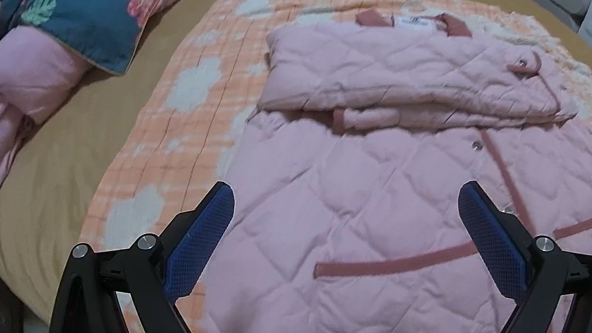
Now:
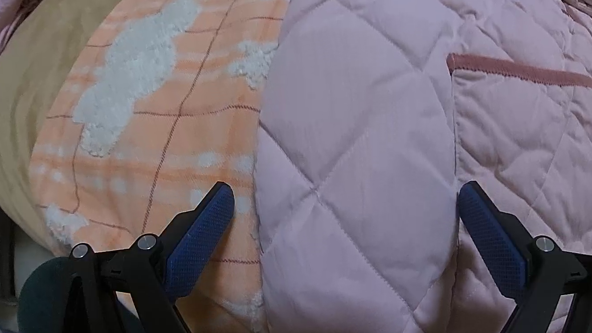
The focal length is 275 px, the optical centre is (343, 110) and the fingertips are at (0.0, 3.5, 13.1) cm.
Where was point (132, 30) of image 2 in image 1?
[119, 210]
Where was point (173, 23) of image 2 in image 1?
[146, 215]
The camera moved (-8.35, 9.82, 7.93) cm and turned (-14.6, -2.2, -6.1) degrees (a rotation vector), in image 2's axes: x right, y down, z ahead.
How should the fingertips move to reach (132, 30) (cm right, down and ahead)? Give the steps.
Match in image 1: (119, 210)
Lens distortion: too large to triangulate
Depth by eye ≈ 17.8 cm
Right of the camera ≈ -18.2 cm
Down from the camera ≈ -6.9 cm
From the fingertips = (right, down, depth) - fingertips = (-18.2, -6.9, 17.8) - (0.0, 3.5, 13.1) = (-18.2, -10.4, 4.7) cm
Is that point where the fingertips would close? no
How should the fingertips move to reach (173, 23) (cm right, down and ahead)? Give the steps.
Match in image 1: (146, 215)
Lens distortion: too large to triangulate
Depth by eye ≈ 18.2 cm
Right of the camera ≈ -13.7 cm
Down from the camera ≈ -7.0 cm
From the fingertips = (right, down, depth) - fingertips = (-13.7, -7.0, 18.2) - (0.0, 3.5, 13.1) = (-13.7, -10.5, 5.1) cm
Is that point where the fingertips would close? no
